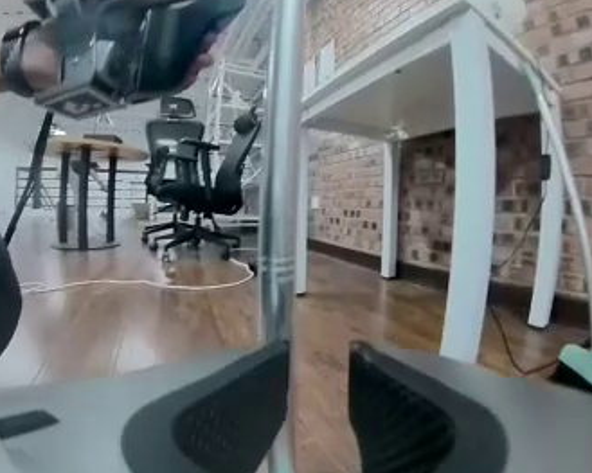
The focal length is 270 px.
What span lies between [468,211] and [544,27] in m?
0.854

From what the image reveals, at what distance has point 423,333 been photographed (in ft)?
2.379

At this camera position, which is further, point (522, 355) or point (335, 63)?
point (335, 63)

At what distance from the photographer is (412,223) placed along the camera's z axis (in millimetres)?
1175

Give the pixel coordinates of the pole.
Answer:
(279, 196)

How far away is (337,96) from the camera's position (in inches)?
28.43

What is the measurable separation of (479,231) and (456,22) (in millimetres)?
371

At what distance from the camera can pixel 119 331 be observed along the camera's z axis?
0.693m

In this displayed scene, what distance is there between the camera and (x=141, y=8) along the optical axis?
143mm

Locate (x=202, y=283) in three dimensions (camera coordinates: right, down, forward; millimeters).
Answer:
(-418, 213, 1199)

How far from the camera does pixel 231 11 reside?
16.7 cm

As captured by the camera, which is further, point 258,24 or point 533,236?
point 258,24

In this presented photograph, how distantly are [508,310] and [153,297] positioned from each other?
127.7 cm

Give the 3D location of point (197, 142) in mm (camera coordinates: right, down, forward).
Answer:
(-596, -542, 1512)

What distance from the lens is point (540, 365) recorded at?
0.463 m

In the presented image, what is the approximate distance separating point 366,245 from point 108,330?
4.072 feet

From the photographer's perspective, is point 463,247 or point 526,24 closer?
point 463,247

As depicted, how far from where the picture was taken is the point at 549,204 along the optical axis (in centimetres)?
57.3
